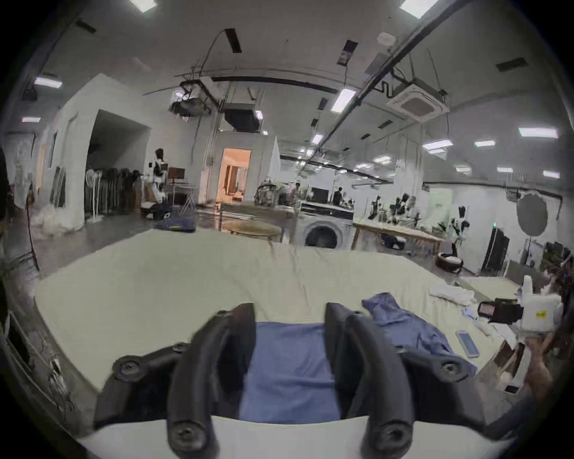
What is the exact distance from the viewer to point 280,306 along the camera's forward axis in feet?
1.70

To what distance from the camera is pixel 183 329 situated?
1.073ft

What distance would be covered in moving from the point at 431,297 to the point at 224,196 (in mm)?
7172

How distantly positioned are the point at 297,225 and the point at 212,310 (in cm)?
136.6

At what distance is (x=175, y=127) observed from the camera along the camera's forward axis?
13.771ft

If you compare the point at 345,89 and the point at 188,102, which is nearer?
the point at 345,89

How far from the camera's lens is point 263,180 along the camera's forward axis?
639.3cm

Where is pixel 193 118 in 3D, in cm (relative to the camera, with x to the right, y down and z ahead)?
(-355.7, -424.0, 494.9)

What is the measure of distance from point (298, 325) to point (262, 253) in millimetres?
551

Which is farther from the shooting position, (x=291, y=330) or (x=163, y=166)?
(x=163, y=166)

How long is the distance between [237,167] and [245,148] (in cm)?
87.1

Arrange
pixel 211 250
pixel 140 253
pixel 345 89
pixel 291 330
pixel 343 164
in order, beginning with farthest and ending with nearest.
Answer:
pixel 343 164
pixel 345 89
pixel 211 250
pixel 140 253
pixel 291 330

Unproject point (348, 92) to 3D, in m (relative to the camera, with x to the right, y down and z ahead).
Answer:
(1.343, -3.019, 2.768)

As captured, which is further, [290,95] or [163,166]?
[290,95]

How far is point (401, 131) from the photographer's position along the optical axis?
4916mm

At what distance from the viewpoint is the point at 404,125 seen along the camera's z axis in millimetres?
5415

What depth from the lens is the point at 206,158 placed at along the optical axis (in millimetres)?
5560

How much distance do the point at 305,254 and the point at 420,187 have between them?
24.751 ft

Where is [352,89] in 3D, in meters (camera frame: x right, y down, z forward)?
(1.392, -3.021, 2.674)

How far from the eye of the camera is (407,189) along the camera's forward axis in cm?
578.1

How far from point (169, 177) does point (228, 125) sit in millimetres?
3255

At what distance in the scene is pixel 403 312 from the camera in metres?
0.51

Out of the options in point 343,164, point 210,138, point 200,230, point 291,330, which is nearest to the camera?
point 291,330
